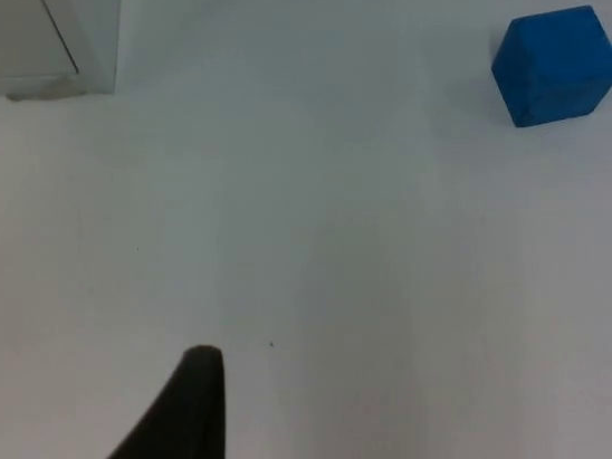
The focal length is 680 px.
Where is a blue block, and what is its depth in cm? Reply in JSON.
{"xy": [553, 67], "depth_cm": 39.5}
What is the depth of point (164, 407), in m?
0.092
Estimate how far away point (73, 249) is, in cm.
42.0
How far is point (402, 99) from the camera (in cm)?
45.2
